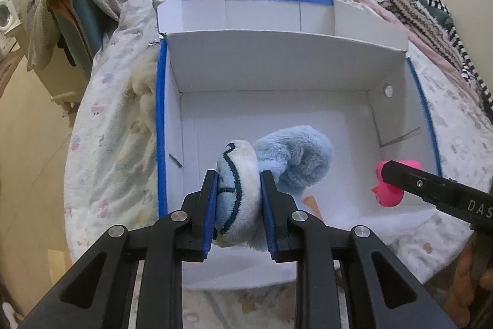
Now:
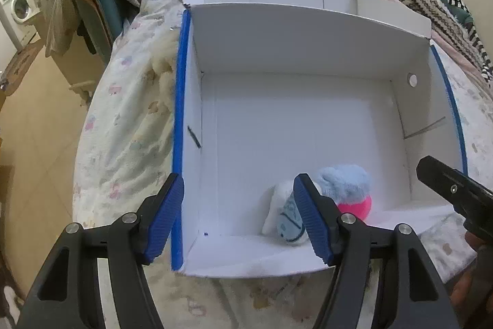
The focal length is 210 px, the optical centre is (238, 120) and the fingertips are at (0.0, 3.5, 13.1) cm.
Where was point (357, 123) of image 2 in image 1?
[332, 136]
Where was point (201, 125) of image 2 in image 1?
[182, 145]
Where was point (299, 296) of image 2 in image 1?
[283, 299]
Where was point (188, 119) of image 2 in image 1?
[169, 145]
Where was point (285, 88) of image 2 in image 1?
[261, 105]
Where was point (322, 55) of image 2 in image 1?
[296, 73]
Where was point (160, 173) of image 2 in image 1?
[146, 192]
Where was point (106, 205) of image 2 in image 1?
[97, 224]
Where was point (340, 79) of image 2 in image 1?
[315, 93]
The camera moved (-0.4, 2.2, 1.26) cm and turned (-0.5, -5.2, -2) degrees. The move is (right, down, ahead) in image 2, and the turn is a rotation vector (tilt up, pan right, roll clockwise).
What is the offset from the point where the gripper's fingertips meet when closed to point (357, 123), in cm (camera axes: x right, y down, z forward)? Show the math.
In image 1: (332, 136)
Lens distortion: large, but it has little effect on this depth
Corrected for the turn = (332, 136) rotated by (0.5, 5.2, 2) degrees = (355, 139)
Disparity in y = 139 − 123 = 16 px
Pixels from centre = 139 − 120 = 19 px
Depth = (focal length × move down − pixels from centre × move ahead) ÷ disparity = (210 × 2.2 − 19 × 1.26) ÷ 16 = (462 − 23.94) ÷ 16 = 438.06 ÷ 16 = 27.4 cm
Right of the camera ≈ 17.5 cm
Down from the camera ≈ 0.4 cm
Offset = (right, down, depth) − fingertips = (17.5, 0.4, 27.4) − (0.0, 3.5, 13.1) = (17.5, -3.1, 14.3) cm
Between the fingers? no
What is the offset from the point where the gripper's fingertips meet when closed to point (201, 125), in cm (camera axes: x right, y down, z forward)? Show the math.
In image 1: (182, 145)
Lens distortion: small
Corrected for the turn = (182, 145) rotated by (0.5, 5.2, 2) degrees = (201, 141)
Disparity in y = 141 − 125 = 16 px
Pixels from centre = 141 − 120 = 21 px
Depth = (focal length × move down − pixels from centre × move ahead) ÷ disparity = (210 × 2.2 − 21 × 1.26) ÷ 16 = (462 − 26.46) ÷ 16 = 435.54 ÷ 16 = 27.2 cm
Right of the camera = (x − centre x) × depth ÷ focal length = (201 − 238) × 27.2 ÷ 210 = -4.8 cm
Down from the camera = (y − centre y) × depth ÷ focal length = (125 − 120) × 27.2 ÷ 210 = 0.6 cm
Offset = (right, down, depth) − fingertips = (-4.8, 0.6, 27.2) − (0.0, 3.5, 13.1) = (-4.8, -2.9, 14.1) cm
Between the fingers? no
